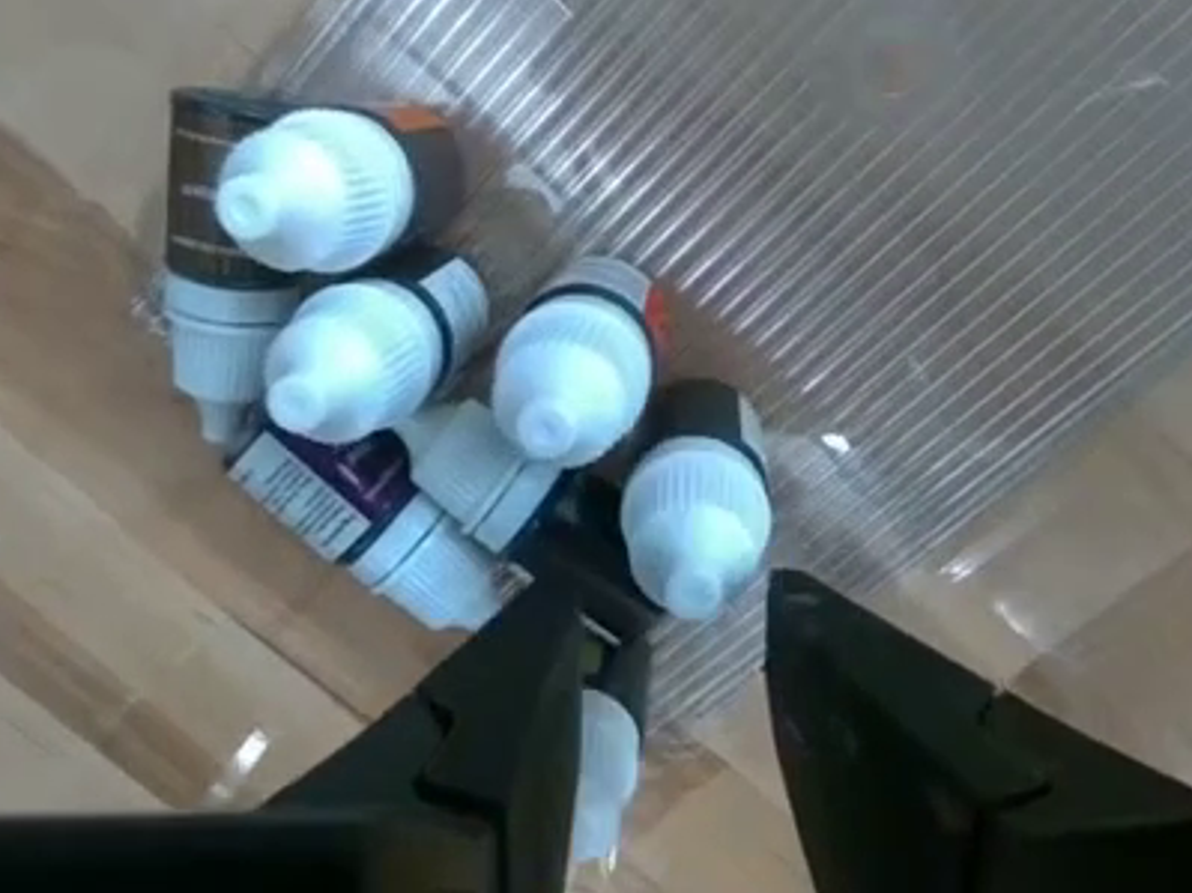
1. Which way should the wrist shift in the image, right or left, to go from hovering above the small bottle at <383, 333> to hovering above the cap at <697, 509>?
Right.
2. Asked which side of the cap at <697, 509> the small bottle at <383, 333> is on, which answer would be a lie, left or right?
Right.
